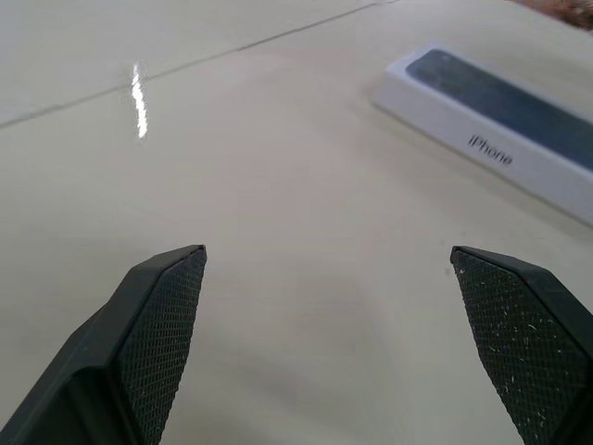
The spot at column 550, row 418 appears at a camera distance of 6.3 centimeters.
Comparing the spot at column 536, row 287 with the spot at column 414, row 85, the object at greater depth is the spot at column 414, row 85.
From where the picture was taken, the spot at column 434, row 76 is about 26.0 centimeters away.
